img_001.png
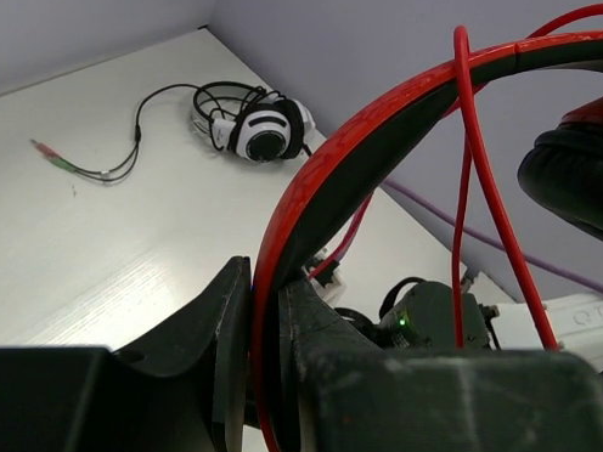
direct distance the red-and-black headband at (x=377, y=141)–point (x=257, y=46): 881 mm
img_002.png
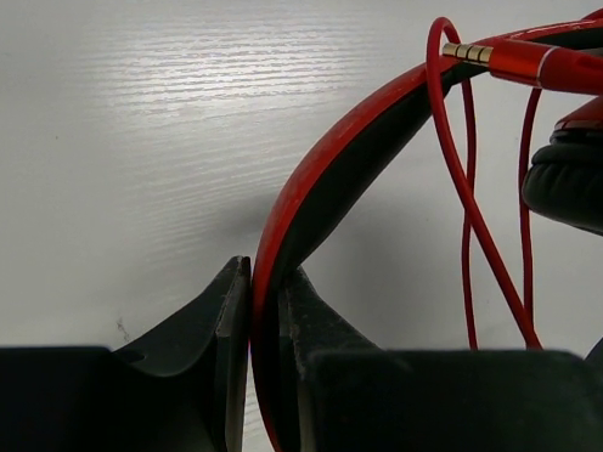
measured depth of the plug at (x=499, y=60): 106 mm
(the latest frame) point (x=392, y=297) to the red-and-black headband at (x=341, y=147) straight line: 159 mm
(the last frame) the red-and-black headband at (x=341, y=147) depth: 112 mm
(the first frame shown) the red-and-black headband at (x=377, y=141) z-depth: 113 mm
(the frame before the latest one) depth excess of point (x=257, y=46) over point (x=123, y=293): 337 mm
